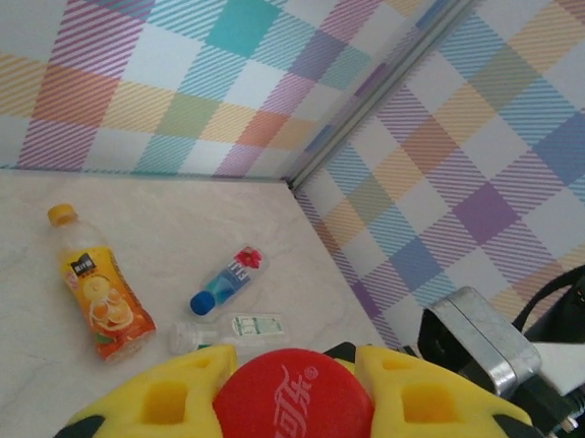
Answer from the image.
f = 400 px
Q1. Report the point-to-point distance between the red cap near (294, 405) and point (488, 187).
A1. 767 millimetres.

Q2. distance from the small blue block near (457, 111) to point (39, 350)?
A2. No small blue block in view.

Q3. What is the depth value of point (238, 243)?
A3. 726 millimetres.

